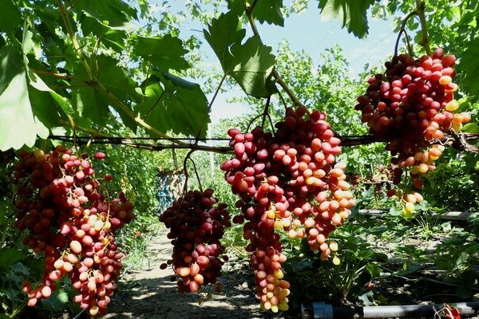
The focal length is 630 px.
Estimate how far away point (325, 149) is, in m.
0.955
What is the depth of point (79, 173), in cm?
106.0
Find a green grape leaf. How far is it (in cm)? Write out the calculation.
Position in the image: (241, 54)
Endpoints: (215, 19), (270, 94)
Span in the image = √((270 − 215)² + (94 − 19)²) = 93 px
Real span ≈ 15.7 cm
Depth = focal length × real span / span in the image = 630 × 15.7 / 93 = 106.4 cm
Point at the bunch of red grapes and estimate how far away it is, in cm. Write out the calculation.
Position in the image: (287, 193)
Endpoints: (274, 311), (299, 107)
Span in the image = √((299 − 274)² + (311 − 107)²) = 206 px
Real span ≈ 31.5 cm
Depth = focal length × real span / span in the image = 630 × 31.5 / 206 = 96.3 cm
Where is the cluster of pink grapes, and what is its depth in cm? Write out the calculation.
Position in the image: (70, 224)
Endpoints: (48, 152), (96, 315)
Span in the image = √((96 − 48)² + (315 − 152)²) = 170 px
Real span ≈ 28.8 cm
Depth = focal length × real span / span in the image = 630 × 28.8 / 170 = 106.7 cm
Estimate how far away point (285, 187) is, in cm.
97.4
